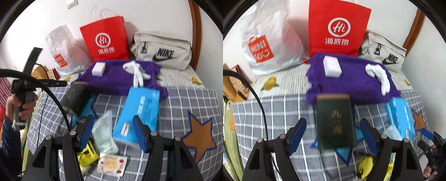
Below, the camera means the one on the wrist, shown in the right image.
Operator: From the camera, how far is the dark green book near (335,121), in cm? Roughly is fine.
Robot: about 16 centimeters
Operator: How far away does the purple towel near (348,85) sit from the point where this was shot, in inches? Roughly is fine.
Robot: about 11 inches
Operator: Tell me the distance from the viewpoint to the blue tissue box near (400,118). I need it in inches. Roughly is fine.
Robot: about 8 inches
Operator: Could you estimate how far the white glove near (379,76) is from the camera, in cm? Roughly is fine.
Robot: about 29 centimeters
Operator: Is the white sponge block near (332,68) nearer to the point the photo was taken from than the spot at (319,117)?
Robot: no
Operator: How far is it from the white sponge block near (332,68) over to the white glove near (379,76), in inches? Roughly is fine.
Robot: about 7 inches
